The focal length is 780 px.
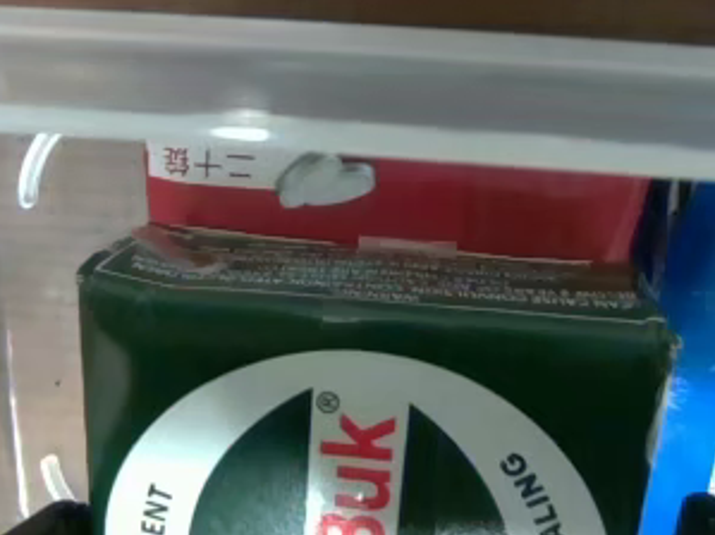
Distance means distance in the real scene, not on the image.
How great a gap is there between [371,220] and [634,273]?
0.108 feet

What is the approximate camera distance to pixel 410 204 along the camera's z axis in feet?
0.32

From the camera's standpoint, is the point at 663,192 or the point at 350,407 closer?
the point at 350,407

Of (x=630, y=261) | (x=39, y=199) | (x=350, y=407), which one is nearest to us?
(x=350, y=407)

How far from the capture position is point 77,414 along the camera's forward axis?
0.528 ft

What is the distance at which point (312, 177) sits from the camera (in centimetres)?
9.8

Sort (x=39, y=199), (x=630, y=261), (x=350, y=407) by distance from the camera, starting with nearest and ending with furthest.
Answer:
(x=350, y=407), (x=630, y=261), (x=39, y=199)

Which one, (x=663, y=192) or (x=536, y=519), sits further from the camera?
(x=663, y=192)

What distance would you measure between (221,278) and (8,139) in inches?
3.19

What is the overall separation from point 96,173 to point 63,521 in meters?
0.07

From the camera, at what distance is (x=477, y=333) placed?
76 mm

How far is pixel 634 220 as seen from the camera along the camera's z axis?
0.322ft

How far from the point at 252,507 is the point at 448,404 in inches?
0.94

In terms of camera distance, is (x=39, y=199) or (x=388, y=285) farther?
(x=39, y=199)

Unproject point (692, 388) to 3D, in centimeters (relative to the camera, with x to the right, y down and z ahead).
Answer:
(5.0, 1.8, 11.5)

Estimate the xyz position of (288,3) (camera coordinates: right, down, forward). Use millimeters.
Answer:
(-12, -45, 131)

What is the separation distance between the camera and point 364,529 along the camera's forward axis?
0.271 ft

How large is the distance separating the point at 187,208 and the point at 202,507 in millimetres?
38

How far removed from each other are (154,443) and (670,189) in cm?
7.4

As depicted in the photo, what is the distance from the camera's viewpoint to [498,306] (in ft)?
0.26

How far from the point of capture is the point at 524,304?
80mm

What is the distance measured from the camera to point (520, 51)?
0.428 ft

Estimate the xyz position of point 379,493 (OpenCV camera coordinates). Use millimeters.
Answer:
(2, 24, 81)
